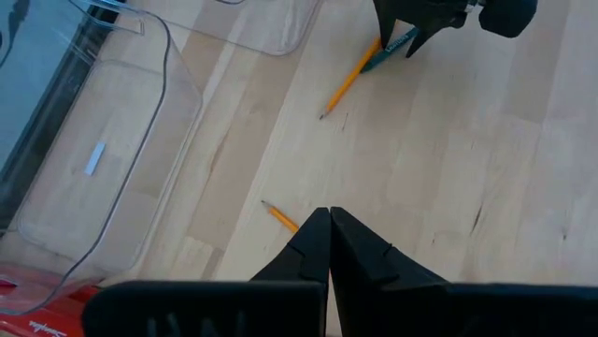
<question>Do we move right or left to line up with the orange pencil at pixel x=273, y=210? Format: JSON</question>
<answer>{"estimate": "left"}</answer>
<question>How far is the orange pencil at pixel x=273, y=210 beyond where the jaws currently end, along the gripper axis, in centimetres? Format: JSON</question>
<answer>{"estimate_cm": 19.3}</answer>
